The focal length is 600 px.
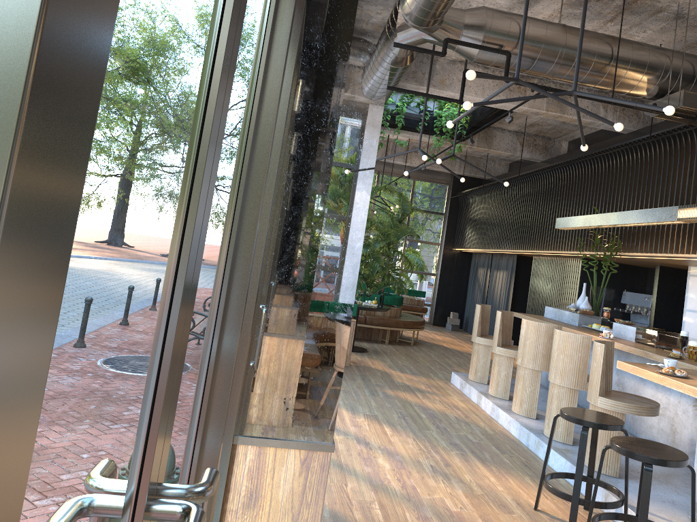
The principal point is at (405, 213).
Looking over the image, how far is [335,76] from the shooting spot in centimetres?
246

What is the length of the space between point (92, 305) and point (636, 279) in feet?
34.7

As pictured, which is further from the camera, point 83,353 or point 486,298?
point 486,298

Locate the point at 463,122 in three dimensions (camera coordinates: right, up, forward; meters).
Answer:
(0.97, 1.54, 10.32)

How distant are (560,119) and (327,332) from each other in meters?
7.38

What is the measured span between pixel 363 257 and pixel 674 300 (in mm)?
5717

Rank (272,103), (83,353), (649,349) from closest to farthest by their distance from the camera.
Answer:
(83,353) → (272,103) → (649,349)

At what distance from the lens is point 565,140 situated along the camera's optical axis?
12301 millimetres

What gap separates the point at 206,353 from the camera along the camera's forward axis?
4.62 ft

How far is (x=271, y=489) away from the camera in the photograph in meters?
2.33

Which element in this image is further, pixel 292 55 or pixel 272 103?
pixel 292 55

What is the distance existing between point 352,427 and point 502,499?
1.66 meters

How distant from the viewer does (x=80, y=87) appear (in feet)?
0.75

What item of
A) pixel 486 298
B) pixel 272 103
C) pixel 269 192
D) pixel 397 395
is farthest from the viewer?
pixel 486 298

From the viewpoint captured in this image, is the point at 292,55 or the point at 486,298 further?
the point at 486,298

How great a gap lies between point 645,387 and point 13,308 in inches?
257

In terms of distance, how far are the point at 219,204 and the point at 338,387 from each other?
4.60 ft

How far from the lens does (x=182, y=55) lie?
25.9 inches

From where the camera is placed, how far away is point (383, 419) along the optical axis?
5.82 m

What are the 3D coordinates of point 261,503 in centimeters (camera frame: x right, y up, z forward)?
(-56, -112, 232)

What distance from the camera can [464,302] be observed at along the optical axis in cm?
1591

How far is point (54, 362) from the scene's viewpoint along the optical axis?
42cm

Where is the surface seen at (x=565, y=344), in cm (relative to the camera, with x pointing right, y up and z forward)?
(144, -119, 544)
